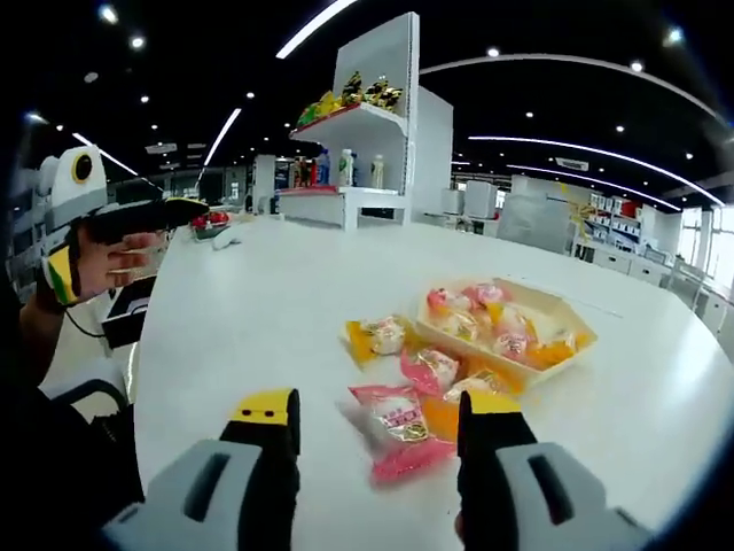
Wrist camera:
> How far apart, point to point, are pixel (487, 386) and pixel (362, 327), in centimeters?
~12 centimeters
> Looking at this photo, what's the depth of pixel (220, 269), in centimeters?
41 centimeters, roughly.
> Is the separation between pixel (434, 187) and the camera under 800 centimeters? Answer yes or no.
Yes
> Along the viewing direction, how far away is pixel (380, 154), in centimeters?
110 centimeters, roughly.
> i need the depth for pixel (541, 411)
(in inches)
Approximately 5 inches.
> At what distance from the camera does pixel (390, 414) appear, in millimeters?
118 millimeters.
